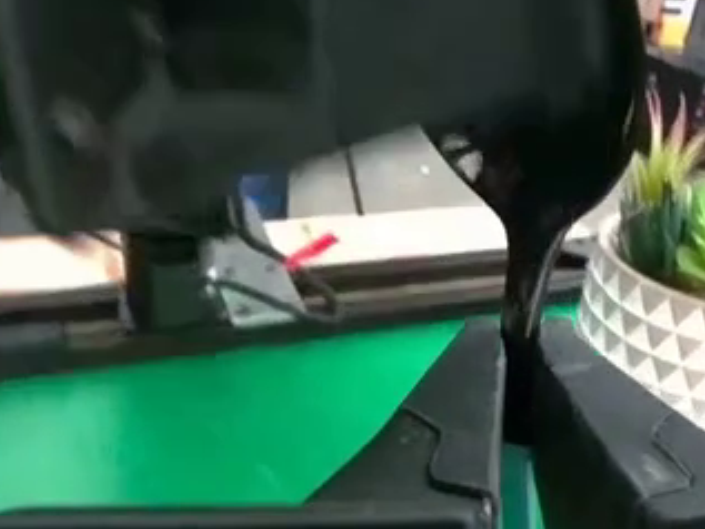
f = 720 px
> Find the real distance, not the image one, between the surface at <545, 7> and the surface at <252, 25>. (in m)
approximately 0.036 metres
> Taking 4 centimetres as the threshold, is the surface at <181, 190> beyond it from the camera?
yep
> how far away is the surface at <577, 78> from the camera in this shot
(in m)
approximately 0.083 metres
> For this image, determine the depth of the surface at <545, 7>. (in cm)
approximately 8.1 centimetres
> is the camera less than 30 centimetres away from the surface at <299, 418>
nope
